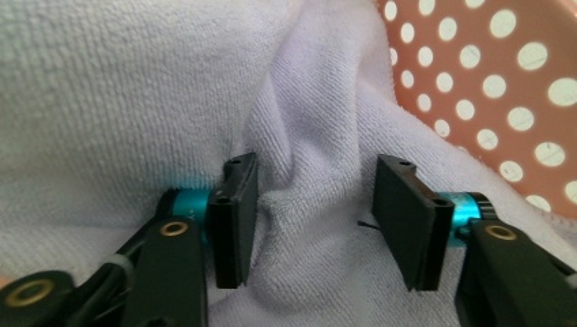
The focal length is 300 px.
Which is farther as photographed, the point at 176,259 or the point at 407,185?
the point at 407,185

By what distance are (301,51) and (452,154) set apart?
65mm

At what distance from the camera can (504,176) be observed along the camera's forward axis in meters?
0.101

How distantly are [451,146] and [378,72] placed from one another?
5.1 centimetres

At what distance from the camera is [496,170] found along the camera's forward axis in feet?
0.342

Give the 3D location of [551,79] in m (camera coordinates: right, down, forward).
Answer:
(0.087, -0.028, 0.098)

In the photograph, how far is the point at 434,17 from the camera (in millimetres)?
127

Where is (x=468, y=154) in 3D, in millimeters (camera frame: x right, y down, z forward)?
(77, -4, 125)

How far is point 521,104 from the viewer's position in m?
0.107

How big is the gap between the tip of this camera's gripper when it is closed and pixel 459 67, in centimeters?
8.0

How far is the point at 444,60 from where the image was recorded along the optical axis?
129 mm

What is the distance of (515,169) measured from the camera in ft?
0.328

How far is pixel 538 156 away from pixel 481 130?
2.2 centimetres

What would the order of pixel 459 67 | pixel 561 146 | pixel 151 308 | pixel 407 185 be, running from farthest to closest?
pixel 459 67 > pixel 561 146 > pixel 407 185 > pixel 151 308

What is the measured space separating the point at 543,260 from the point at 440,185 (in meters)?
0.038

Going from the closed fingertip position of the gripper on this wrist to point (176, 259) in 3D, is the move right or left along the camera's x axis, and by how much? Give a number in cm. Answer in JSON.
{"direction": "left", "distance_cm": 3.2}

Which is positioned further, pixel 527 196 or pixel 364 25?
pixel 364 25

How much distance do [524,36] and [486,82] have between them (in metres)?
0.020

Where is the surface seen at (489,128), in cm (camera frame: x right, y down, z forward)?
(8.3, -1.4, 12.1)

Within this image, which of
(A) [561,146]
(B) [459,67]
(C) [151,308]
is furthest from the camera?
(B) [459,67]

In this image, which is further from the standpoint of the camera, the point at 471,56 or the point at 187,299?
the point at 471,56

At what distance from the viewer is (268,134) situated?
94mm

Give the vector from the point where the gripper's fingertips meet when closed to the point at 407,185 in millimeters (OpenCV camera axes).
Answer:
(23, -1, -33)

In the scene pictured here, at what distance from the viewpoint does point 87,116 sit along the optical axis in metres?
0.068

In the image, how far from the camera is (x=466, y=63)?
0.121 metres

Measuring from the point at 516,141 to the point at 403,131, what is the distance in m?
0.049

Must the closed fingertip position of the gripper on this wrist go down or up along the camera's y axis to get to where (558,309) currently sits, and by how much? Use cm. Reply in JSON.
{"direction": "down", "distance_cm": 1.7}
